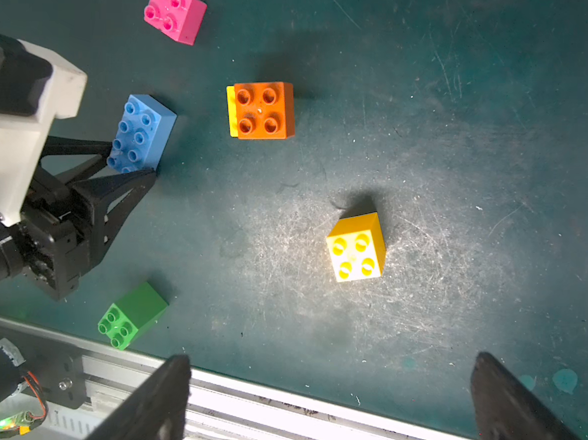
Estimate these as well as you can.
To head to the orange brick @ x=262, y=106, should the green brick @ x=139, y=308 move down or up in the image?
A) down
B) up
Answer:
B)
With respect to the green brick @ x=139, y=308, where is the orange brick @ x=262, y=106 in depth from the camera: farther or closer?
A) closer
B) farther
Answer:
A)
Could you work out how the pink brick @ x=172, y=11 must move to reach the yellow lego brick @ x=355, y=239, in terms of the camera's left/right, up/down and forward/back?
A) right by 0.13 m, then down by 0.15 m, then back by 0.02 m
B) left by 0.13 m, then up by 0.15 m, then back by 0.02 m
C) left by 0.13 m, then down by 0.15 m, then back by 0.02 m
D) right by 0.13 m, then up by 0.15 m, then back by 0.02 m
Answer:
A)
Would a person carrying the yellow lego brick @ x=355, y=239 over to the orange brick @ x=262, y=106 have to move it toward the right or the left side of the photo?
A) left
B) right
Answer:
A)
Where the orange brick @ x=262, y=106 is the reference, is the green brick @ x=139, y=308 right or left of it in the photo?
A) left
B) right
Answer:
A)
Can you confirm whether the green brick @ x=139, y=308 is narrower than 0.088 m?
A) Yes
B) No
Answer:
A)
